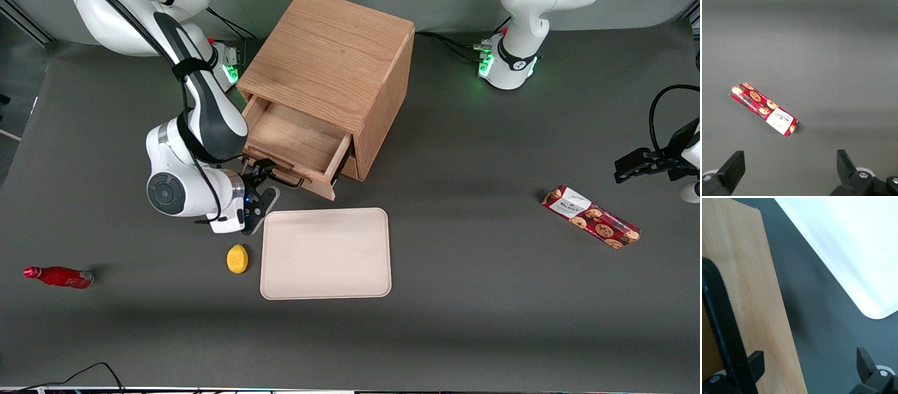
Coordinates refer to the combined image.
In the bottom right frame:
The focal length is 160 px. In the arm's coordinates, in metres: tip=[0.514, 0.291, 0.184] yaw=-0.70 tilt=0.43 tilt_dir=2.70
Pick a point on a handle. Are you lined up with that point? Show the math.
Handle: pixel (715, 308)
Spot straight below the gripper: (852, 301)
Offset right in the picture ≈ -0.017 m
Offset up in the picture ≈ 0.063 m, ignoring height (the point only appears below the landing spot because of the viewpoint)
Picture right, in the arm's axes = (cos(yaw), sin(yaw)) = (cos(-0.70), sin(-0.70)) = (0.765, -0.644)
Picture up, in the arm's axes = (-sin(yaw), cos(yaw)) = (0.644, 0.765)
Move = offset right * picture right + offset up * picture up = -0.017 * (0.765, -0.644) + 0.063 * (0.644, 0.765) = (0.028, 0.059) m
Target = tip + move = (0.514, 0.291) + (0.028, 0.059) = (0.542, 0.350) m
Length of the move = sqrt(0.028^2 + 0.059^2) = 0.065 m
Lined up (within 0.02 m)? 0.065 >= 0.02, so no
